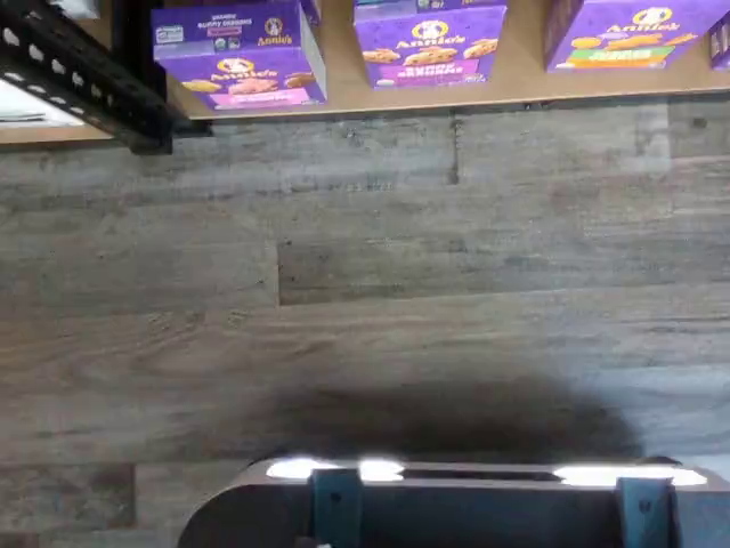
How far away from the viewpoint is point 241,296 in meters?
0.901

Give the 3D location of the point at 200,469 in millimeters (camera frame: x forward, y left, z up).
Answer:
(897, 227, -238)

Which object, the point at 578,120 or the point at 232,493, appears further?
the point at 578,120

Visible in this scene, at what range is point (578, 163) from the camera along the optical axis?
873 millimetres

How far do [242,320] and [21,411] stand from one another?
0.319 m

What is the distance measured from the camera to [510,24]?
81.6 cm

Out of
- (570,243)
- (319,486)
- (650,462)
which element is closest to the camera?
(319,486)

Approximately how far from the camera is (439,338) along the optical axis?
877 mm

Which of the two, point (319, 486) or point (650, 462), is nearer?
point (319, 486)

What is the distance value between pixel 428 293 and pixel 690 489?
1.357 ft

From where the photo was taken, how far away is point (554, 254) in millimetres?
870

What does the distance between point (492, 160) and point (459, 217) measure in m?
0.084

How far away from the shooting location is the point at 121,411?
908 mm

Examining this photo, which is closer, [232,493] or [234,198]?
[232,493]

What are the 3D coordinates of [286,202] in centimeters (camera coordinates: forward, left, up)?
(90.1, 11.6, 11.0)

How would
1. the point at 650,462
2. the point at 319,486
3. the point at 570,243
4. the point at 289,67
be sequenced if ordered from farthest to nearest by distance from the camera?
the point at 570,243
the point at 650,462
the point at 289,67
the point at 319,486

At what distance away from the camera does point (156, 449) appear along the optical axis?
2.960 feet

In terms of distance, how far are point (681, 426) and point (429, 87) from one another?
1.688 ft

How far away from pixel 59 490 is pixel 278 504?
0.498 meters

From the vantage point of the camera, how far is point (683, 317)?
33.69 inches

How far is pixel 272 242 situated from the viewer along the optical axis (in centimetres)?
90.0

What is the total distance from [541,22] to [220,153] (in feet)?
1.420

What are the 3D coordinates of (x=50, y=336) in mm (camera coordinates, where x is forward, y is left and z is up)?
(919, 430, -66)
